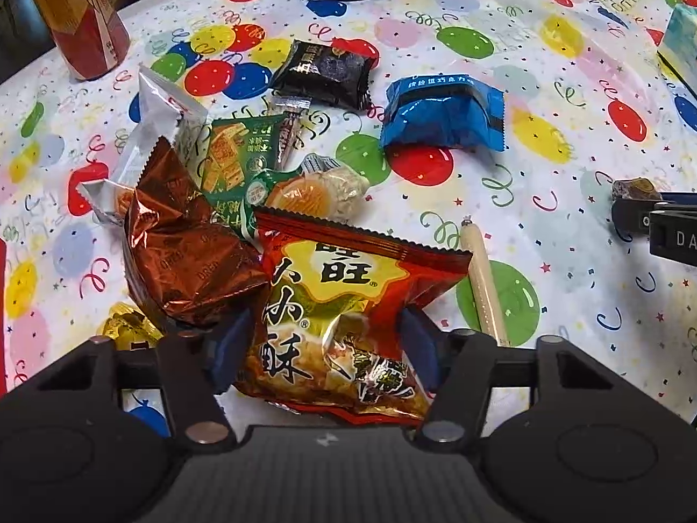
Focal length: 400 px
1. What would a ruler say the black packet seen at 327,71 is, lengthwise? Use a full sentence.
The longest visible dimension of the black packet seen at 327,71 is 6.4 cm.
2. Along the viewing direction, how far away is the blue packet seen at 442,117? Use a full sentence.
The depth of the blue packet seen at 442,117 is 23.2 cm.
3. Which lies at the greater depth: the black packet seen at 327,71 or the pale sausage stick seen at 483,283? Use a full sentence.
Of the black packet seen at 327,71 and the pale sausage stick seen at 483,283, the one sitting further away is the black packet.
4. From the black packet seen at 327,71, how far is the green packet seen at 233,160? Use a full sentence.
The real-world distance between the black packet seen at 327,71 and the green packet seen at 233,160 is approximately 9.3 cm.
